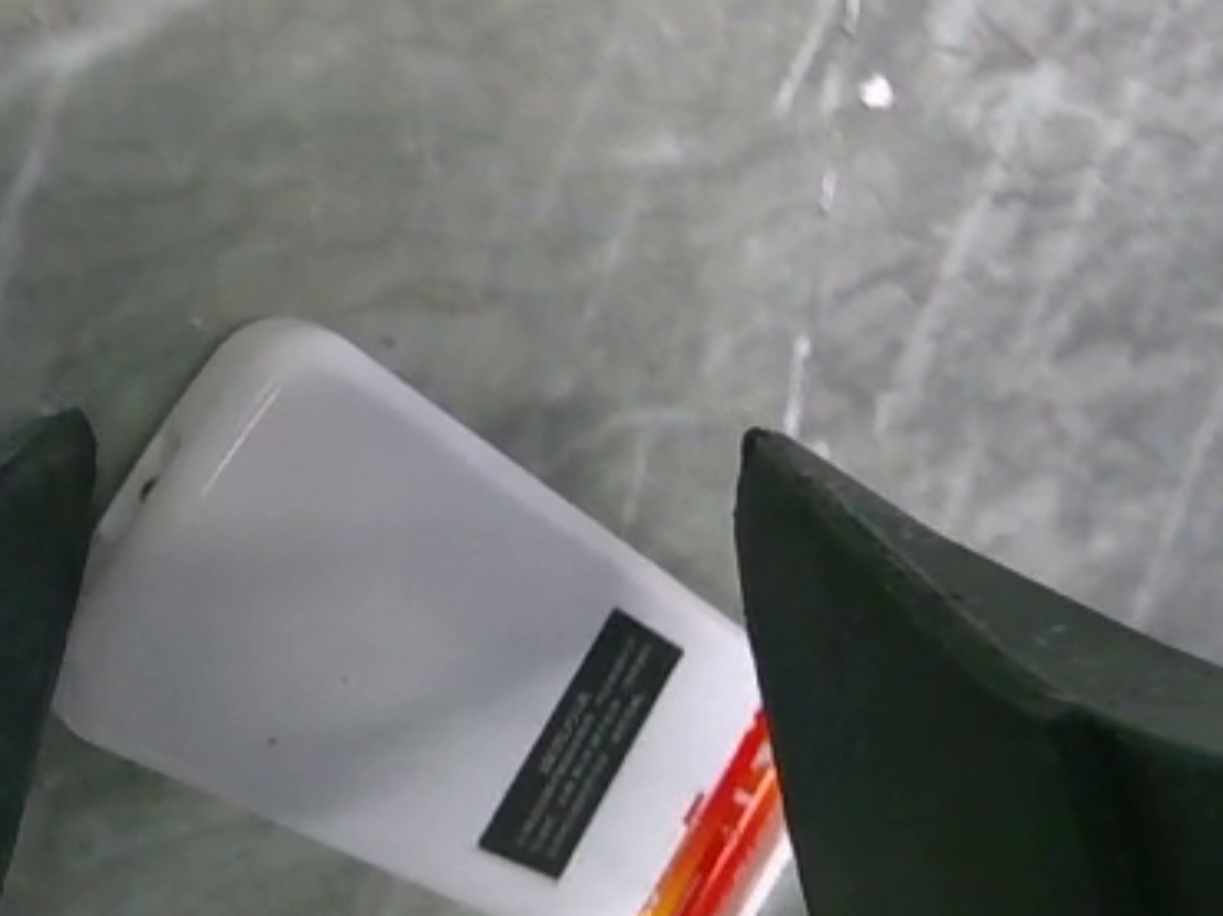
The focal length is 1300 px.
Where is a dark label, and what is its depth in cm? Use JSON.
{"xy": [543, 818], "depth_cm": 17.9}
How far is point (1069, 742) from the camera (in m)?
0.067
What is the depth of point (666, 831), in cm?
19.3
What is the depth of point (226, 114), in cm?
15.7
